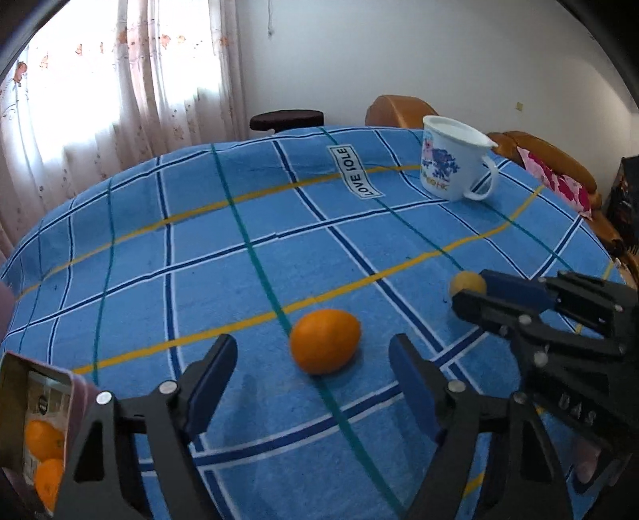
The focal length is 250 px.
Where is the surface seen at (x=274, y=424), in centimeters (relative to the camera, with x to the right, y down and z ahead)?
(-2.0, 7.9, 11.0)

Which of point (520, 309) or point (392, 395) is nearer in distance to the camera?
point (520, 309)

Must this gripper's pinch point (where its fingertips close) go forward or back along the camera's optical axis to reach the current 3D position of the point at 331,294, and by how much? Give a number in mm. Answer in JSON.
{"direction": "forward", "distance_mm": 40}

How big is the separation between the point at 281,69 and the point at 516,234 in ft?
7.810

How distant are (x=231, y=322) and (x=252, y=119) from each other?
197.4 cm

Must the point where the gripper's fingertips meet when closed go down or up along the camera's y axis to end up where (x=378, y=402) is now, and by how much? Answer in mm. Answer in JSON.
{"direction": "down", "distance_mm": 35}

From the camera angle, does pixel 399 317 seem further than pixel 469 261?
No

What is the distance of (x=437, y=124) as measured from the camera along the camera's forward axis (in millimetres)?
246

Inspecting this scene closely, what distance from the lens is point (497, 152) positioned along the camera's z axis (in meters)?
1.562

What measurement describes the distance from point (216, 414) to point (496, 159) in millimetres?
478

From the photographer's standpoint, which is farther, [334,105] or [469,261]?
[334,105]

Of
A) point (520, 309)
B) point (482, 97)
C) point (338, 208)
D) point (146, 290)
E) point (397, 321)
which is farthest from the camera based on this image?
point (482, 97)

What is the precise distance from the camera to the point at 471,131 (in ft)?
0.784

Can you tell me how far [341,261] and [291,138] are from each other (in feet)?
0.625

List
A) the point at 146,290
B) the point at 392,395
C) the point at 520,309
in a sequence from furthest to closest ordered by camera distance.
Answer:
the point at 146,290 → the point at 392,395 → the point at 520,309

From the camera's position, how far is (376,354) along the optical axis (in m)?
0.137

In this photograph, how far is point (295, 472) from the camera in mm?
91

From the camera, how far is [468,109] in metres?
1.601

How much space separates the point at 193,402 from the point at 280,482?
67mm

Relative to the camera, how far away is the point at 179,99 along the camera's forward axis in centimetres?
108.9

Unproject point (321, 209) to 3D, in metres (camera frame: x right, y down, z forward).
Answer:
(0.009, -0.068, 0.249)

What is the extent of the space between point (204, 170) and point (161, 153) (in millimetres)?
1229

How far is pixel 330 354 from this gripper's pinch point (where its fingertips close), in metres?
0.016

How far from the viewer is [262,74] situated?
1.686 metres

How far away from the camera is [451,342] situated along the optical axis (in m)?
0.135

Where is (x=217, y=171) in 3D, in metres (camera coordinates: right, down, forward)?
(-0.110, -0.119, 0.252)

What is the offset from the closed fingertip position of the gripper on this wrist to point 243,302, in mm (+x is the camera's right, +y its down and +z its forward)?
(-48, -15, 36)
